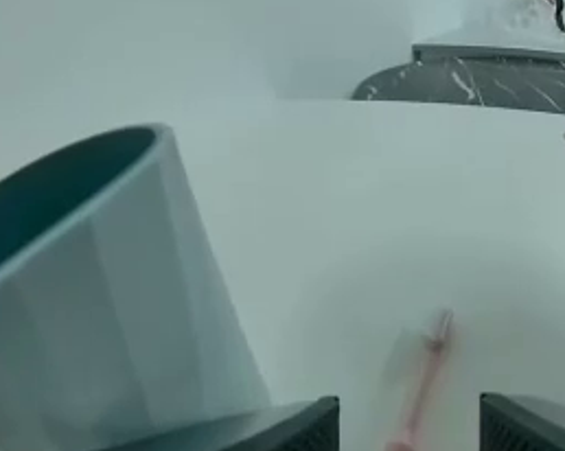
With the toothbrush near (x=406, y=436) set to zero depth, point (x=163, y=22) sits at 30.2 cm.
Along the camera's viewing axis, point (x=152, y=25) is 40.1 cm out.
In this image, the depth of point (x=331, y=294) is roughly 19.0 cm.
